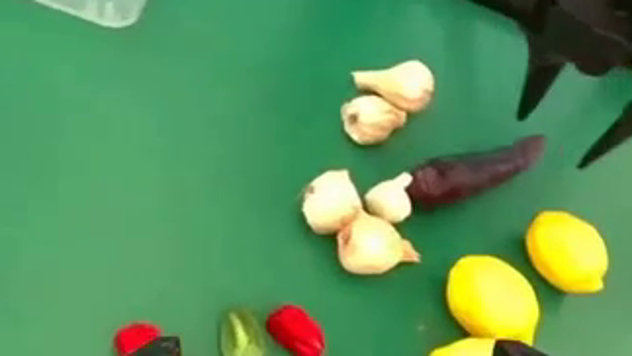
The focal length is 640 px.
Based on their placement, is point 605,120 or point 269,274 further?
point 605,120

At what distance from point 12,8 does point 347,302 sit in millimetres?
332

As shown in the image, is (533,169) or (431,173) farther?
(533,169)

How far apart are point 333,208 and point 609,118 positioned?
0.389m

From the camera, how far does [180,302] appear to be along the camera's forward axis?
0.377 m

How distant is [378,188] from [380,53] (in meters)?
0.186

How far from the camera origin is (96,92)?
45.8 centimetres

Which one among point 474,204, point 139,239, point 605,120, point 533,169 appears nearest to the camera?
point 139,239

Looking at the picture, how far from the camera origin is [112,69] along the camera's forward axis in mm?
479

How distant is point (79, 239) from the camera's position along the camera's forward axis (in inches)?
14.98

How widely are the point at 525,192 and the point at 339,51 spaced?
0.205 m

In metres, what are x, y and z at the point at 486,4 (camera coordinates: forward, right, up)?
(0.729, 0.185, 0.187)

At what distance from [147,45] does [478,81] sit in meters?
0.316

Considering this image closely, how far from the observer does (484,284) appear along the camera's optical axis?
1.381 feet

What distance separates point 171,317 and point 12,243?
10.3cm

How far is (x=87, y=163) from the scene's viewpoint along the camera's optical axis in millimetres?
417

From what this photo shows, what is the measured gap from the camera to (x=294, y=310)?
0.381 m

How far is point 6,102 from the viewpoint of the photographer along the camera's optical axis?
42.5cm

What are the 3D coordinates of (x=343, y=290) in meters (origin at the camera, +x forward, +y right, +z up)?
(0.424, 0.018, -0.076)

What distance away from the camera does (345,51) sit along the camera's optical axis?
0.591 metres

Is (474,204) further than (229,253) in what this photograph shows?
Yes

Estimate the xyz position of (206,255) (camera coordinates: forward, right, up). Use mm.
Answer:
(405, -71, -50)

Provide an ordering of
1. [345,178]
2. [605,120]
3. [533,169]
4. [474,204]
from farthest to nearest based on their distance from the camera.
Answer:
[605,120]
[533,169]
[474,204]
[345,178]
